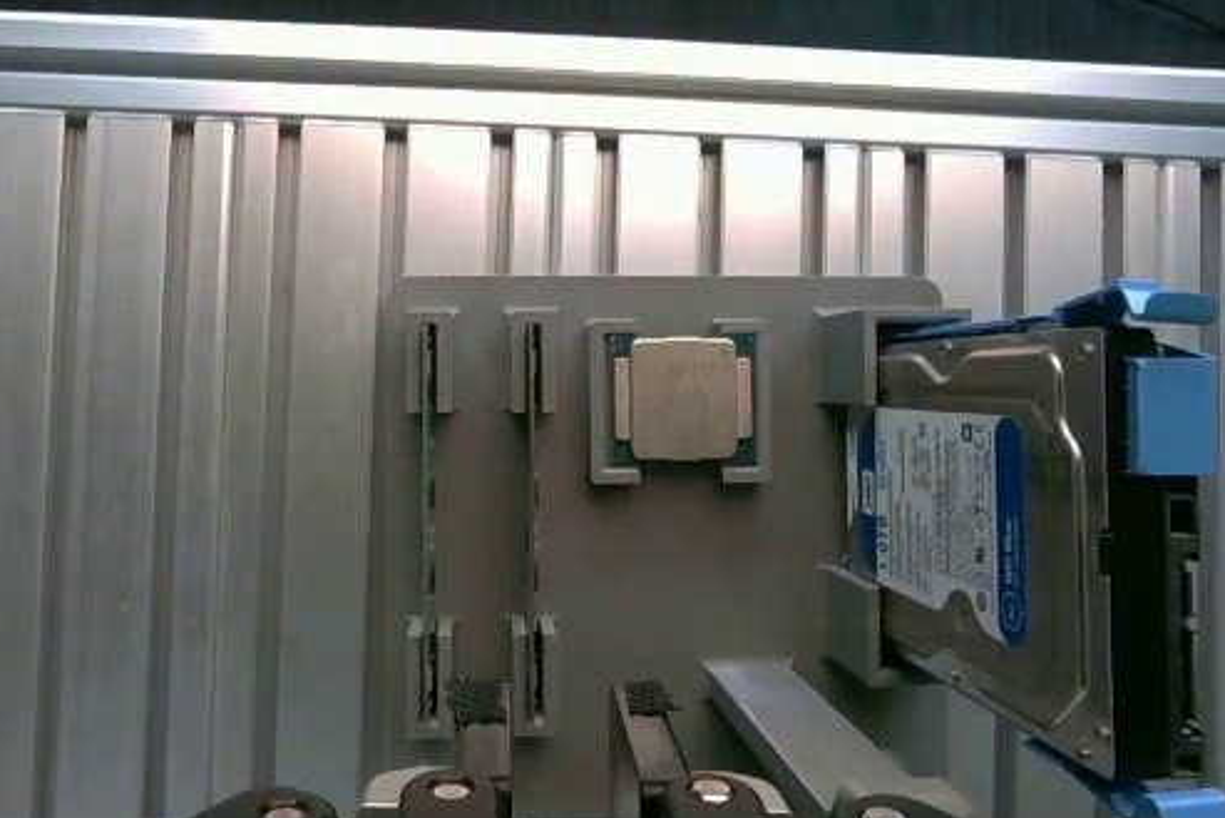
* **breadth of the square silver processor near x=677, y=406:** 4.4 cm
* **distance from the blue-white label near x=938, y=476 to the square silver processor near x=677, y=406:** 9.1 cm
